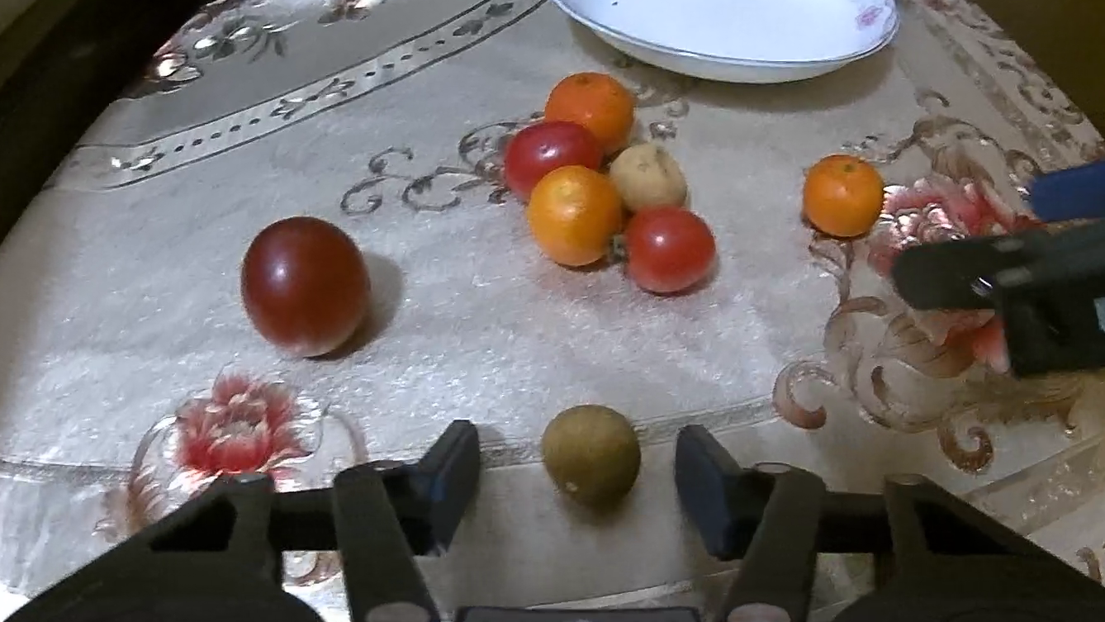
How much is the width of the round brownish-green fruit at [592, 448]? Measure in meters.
My estimate is 0.026 meters.
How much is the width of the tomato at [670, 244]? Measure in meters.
My estimate is 0.029 meters.
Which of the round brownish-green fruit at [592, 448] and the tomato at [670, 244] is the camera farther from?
That would be the tomato.
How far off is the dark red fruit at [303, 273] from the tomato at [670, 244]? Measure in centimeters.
Just about 10.9 centimeters.
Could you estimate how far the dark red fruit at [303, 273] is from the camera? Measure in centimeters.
The camera is 16.3 centimeters from the dark red fruit at [303, 273].
